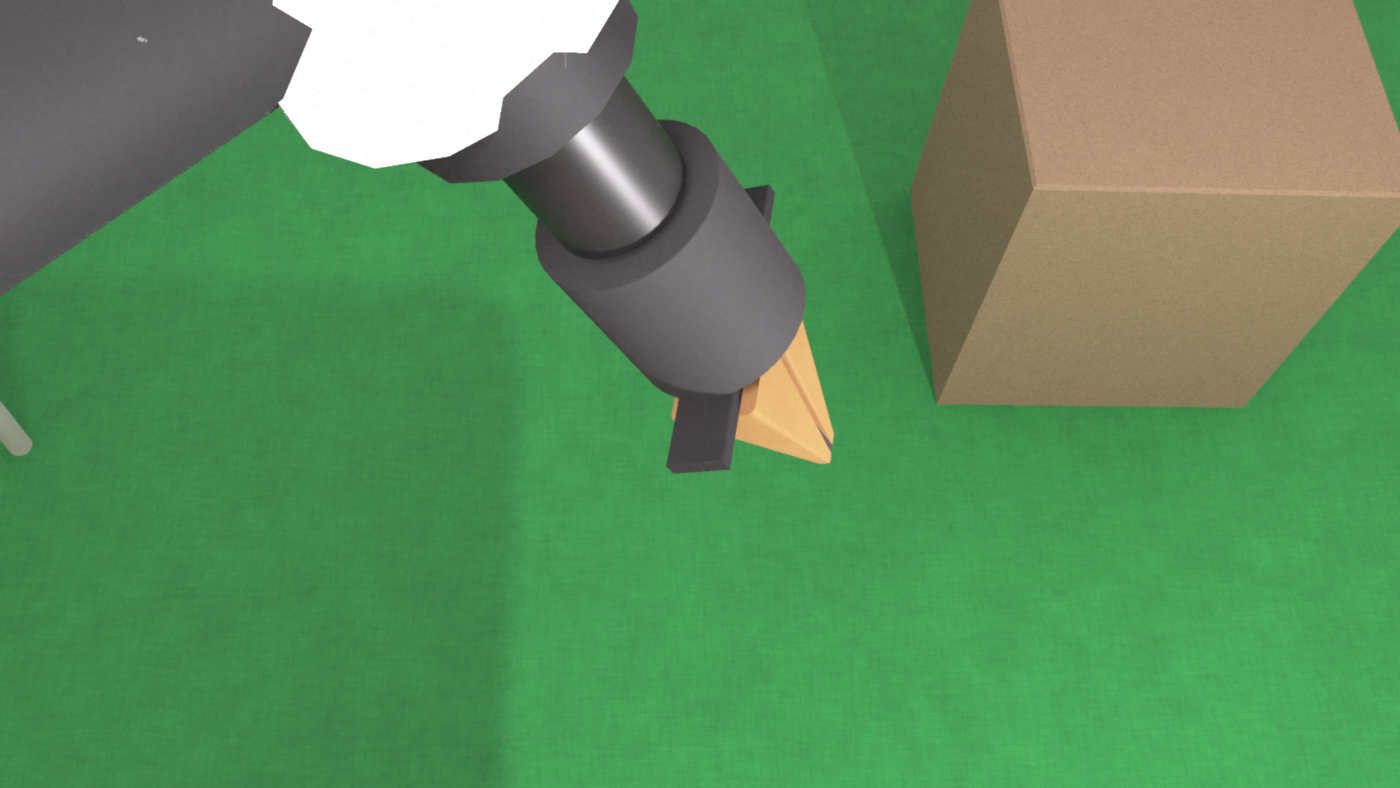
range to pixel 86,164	0.22 meters
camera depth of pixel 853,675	1.66 meters
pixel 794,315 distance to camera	0.42 meters
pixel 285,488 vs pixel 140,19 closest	pixel 140,19
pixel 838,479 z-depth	1.79 meters
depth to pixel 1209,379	1.81 meters
